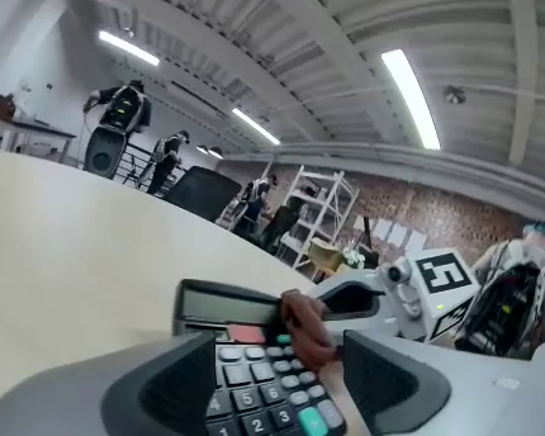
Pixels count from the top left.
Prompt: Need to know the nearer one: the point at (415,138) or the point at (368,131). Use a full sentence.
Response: Between the point at (415,138) and the point at (368,131), the one closer to the camera is the point at (415,138).

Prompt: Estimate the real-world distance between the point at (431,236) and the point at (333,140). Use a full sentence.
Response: The point at (431,236) and the point at (333,140) sit about 2.88 m from each other.

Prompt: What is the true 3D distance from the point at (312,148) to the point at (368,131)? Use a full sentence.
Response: The distance from the point at (312,148) to the point at (368,131) is 1.23 m.

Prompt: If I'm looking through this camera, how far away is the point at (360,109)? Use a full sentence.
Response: Looking through the camera, the point at (360,109) is about 2.81 m away.

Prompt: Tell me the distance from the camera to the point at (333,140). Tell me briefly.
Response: The point at (333,140) is at a depth of 4.09 m.

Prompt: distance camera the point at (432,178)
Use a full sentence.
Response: The distance between the lens and the point at (432,178) is 2.42 m.

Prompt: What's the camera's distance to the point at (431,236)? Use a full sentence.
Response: The distance from the camera to the point at (431,236) is 2.15 m.

